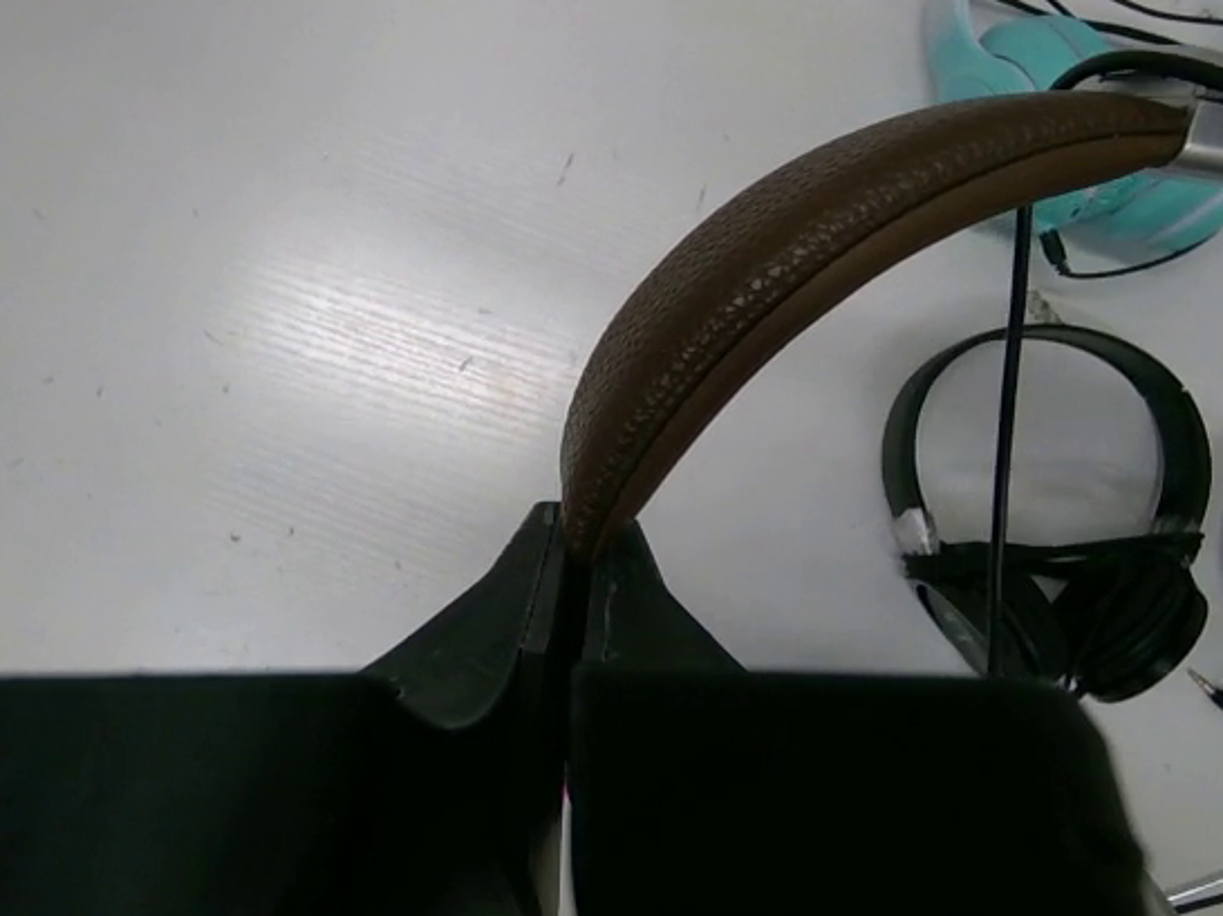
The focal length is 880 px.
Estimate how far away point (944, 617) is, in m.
0.394
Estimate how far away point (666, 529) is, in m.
0.412
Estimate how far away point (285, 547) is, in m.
0.403
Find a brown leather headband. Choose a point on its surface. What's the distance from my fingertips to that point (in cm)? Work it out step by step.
Where the fingertips would meet: at (586, 527), depth ≈ 14.9 cm
Brown leather headband: at (800, 240), depth ≈ 10.6 cm
Forward = object depth - fingertip depth = 10.6 - 14.9 = -4.3 cm
Right of the fingertips ≈ 2.7 cm
Down from the fingertips ≈ -3.9 cm
Straight-line distance = sqrt(forward^2 + right^2 + down^2) = sqrt((-4.3)^2 + 2.7^2 + (-3.9)^2) = 6.4 cm
